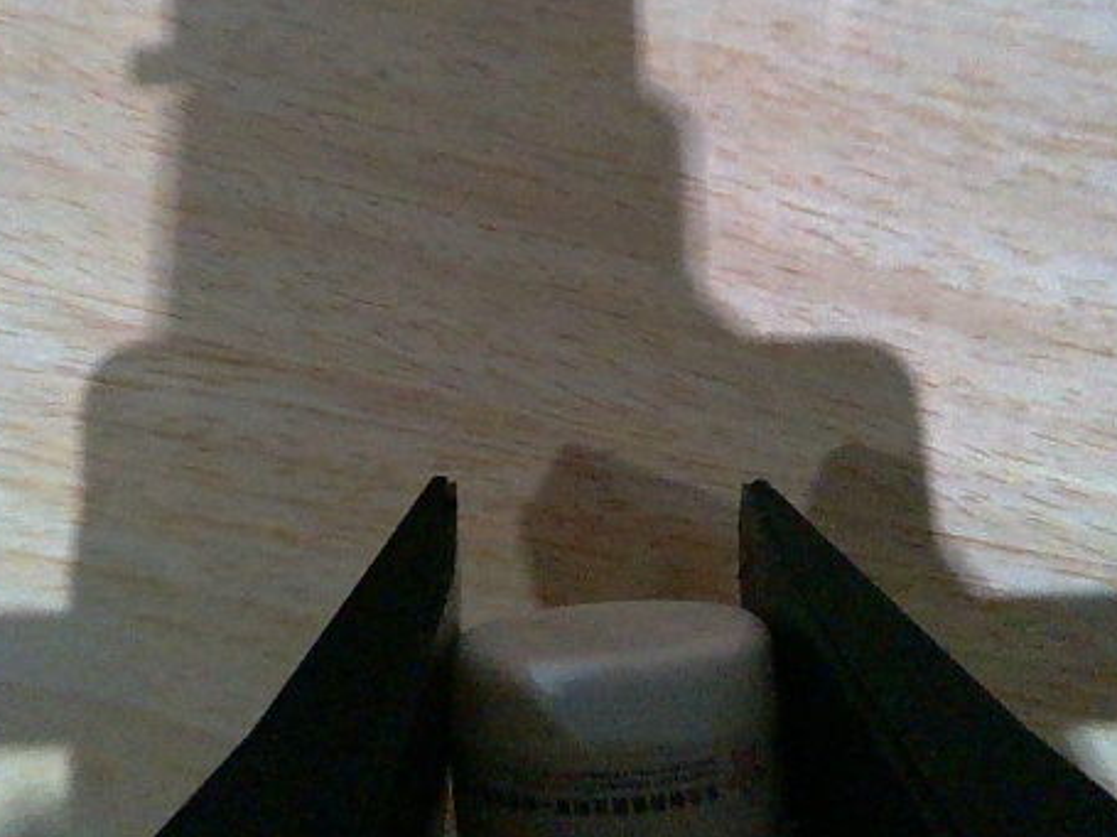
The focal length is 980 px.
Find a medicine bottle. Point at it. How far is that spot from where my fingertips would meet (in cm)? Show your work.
Where the fingertips would meet: at (593, 521), depth ~ 10.0 cm
Medicine bottle: at (614, 735), depth ~ 7.6 cm
Ahead = object depth - fingertip depth = 7.6 - 10.0 = -2.4 cm
Right of the fingertips ~ 0.0 cm
Down from the fingertips ~ 1.1 cm
Total distance = sqrt(ahead**2 + right**2 + down**2) = sqrt((-2.4)**2 + 0.0**2 + 1.1**2) = 2.6 cm
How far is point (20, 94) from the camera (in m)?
0.124
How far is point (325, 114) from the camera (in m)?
0.125
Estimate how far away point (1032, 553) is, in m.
0.116
